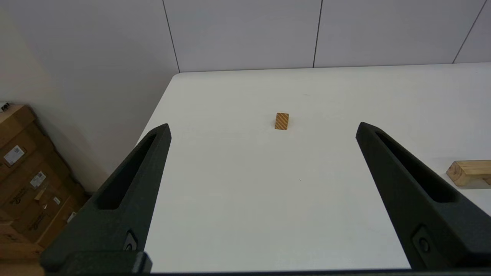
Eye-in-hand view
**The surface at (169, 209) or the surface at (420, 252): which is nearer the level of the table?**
The surface at (169, 209)

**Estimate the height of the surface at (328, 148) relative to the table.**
Approx. 0.0cm

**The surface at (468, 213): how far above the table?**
Approx. 25.9cm

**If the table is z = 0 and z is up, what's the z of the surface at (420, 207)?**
Approx. 25.4cm

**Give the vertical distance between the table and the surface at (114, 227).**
Approx. 26.3cm

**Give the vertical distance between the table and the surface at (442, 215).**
Approx. 25.9cm

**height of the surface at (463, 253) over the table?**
Approx. 25.9cm

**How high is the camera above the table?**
Approx. 32.3cm

